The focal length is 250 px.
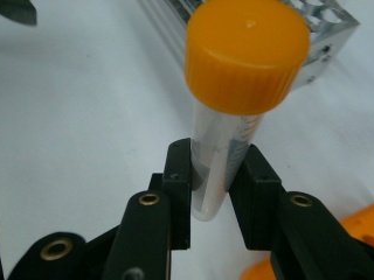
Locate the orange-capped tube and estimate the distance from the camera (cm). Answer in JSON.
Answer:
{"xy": [229, 123], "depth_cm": 5.7}

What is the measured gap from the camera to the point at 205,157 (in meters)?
0.074

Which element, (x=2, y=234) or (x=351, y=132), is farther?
(x=351, y=132)

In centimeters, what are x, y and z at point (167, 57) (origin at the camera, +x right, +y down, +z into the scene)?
(-2.2, -9.4, 29.0)

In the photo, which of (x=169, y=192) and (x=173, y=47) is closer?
(x=169, y=192)

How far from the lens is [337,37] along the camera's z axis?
216 millimetres

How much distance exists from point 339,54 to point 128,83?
0.801ft

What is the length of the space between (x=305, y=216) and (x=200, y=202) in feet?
0.151

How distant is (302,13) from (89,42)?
0.753 ft

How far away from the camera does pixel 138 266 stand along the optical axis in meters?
0.048

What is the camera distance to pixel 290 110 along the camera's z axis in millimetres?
263

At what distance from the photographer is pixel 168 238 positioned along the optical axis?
0.190 feet

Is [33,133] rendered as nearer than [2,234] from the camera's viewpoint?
No

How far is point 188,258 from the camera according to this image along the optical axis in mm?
206

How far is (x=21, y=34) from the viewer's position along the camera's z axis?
0.996 feet

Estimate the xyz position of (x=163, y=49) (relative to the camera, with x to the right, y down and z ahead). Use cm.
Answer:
(-2.7, -10.5, 29.5)

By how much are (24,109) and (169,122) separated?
0.501ft

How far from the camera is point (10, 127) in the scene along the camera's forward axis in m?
0.254
